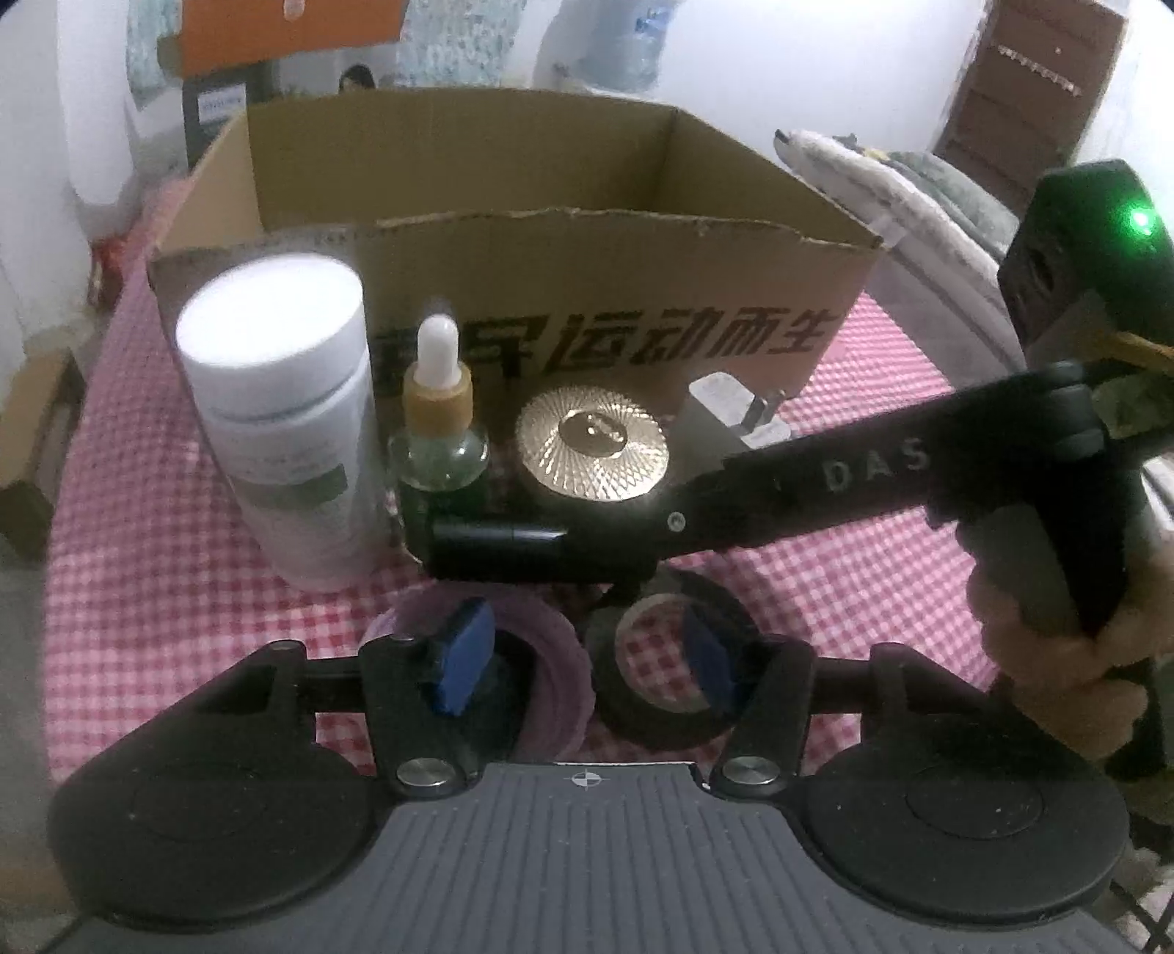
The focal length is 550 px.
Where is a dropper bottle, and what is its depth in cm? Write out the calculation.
Pixel: (438, 455)
Endpoints: (389, 445), (478, 428)
Span in the image = sqrt((478 - 389)**2 + (445 - 428)**2) = 91 px
Real span ~ 2.7 cm
Depth = focal length * real span / span in the image = 550 * 2.7 / 91 = 16.3 cm
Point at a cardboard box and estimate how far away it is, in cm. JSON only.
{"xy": [613, 243], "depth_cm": 17.3}
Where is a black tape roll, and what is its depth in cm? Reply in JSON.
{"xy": [642, 720], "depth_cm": 16.3}
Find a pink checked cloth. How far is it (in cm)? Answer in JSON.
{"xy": [161, 588], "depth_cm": 16.1}
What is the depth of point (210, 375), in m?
0.102
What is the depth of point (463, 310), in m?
0.174
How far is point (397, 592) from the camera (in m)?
0.187
